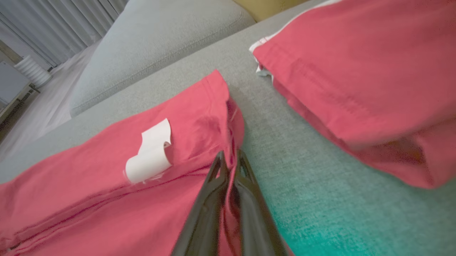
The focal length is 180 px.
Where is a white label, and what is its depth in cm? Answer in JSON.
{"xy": [149, 156], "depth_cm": 10.4}
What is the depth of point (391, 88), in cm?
7.2
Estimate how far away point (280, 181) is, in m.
0.101
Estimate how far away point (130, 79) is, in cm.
41.1
